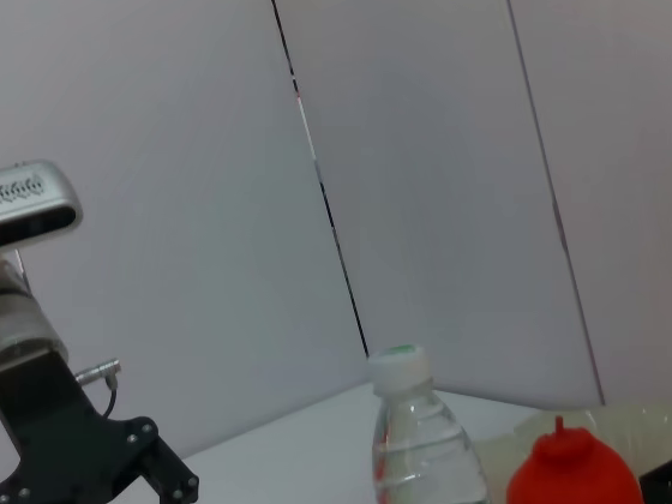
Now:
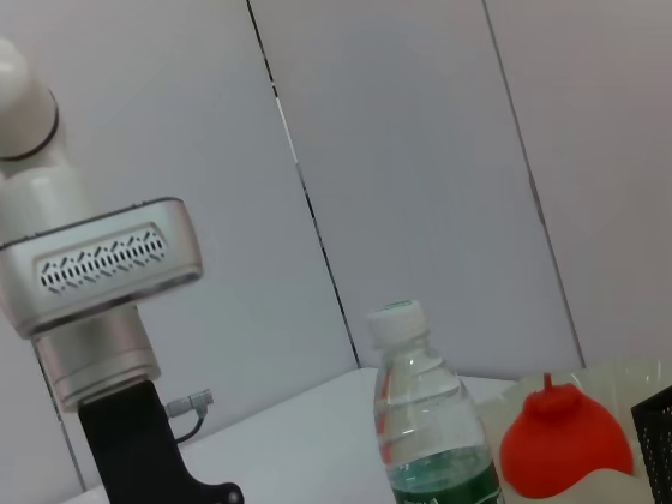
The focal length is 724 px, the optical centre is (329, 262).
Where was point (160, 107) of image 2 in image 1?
[180, 108]
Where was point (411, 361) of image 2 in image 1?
[411, 408]
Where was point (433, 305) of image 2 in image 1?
[449, 321]
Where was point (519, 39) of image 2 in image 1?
[547, 56]
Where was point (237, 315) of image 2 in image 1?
[250, 320]
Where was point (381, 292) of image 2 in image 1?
[397, 304]
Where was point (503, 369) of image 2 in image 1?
[518, 392]
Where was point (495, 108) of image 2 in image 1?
[520, 126]
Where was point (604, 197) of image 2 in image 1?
[629, 226]
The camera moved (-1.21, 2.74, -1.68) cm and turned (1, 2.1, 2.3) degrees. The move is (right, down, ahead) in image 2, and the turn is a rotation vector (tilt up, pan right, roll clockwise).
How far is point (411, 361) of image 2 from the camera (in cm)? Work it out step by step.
In image 1: (411, 408)
Lens distortion: small
Corrected for the turn = (411, 408) rotated by (-1, -2.1, -2.3) degrees = (391, 418)
Parallax in y = 418 - 361 = 57 px
Pixels from centre = 418 - 262 = 156 px
Depth = (focal length * move down - pixels from centre * move ahead) / parallax = (724 * 2.74 - 156 * (-1.68)) / 57 = (1983.76 - (-262.08)) / 57 = 2245.84 / 57 = 39.4 cm
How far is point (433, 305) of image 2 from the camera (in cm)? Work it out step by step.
In image 1: (449, 321)
Lens distortion: small
Corrected for the turn = (449, 321) rotated by (-1, -2.1, -2.3) degrees = (425, 329)
Parallax in y = 329 - 305 = 24 px
Pixels from centre = 329 - 262 = 67 px
Depth = (focal length * move down - pixels from centre * move ahead) / parallax = (724 * 2.74 - 67 * (-1.68)) / 24 = (1983.76 - (-112.56)) / 24 = 2096.32 / 24 = 87.3 cm
